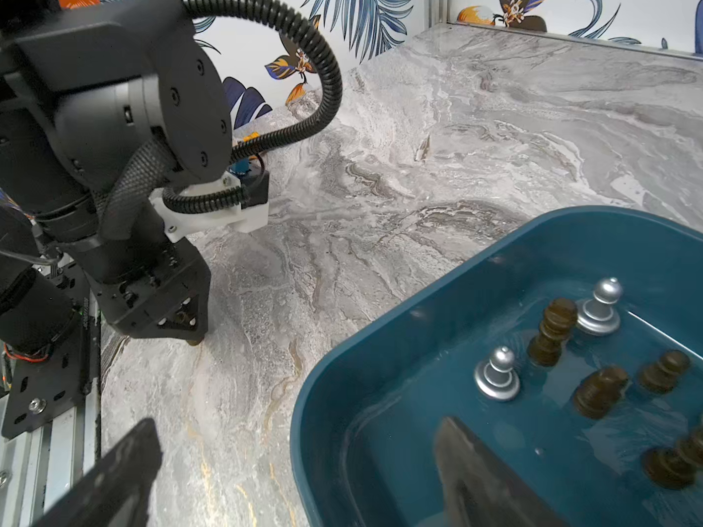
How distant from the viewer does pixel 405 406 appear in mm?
232

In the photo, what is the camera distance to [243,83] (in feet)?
1.888

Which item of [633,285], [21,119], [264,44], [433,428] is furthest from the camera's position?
[264,44]

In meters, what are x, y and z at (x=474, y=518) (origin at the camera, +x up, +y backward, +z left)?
(-0.056, -0.087, -0.028)

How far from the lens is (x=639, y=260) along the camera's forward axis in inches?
9.41

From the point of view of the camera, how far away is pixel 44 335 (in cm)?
28.7

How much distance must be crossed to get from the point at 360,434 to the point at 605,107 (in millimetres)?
425

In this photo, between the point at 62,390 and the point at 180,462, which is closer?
the point at 180,462

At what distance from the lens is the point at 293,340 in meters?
0.276

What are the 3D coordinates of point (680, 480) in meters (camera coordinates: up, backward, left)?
(-0.097, -0.192, -0.155)

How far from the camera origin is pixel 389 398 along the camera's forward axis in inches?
9.33

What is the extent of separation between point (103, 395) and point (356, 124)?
0.428m

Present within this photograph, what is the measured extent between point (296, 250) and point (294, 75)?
433 mm

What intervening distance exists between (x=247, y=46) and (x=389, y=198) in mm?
407

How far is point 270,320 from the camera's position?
0.291 m

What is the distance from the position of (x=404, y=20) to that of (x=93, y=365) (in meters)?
0.791

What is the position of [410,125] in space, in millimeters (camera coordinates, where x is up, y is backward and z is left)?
(173, -455, -75)

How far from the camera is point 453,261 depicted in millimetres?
307

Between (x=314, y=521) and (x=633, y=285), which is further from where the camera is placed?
(x=633, y=285)

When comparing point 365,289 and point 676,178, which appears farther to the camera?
point 676,178

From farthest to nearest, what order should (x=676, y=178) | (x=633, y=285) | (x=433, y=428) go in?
(x=676, y=178) > (x=633, y=285) > (x=433, y=428)

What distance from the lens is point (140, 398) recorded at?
260mm

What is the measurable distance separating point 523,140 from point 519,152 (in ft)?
0.074
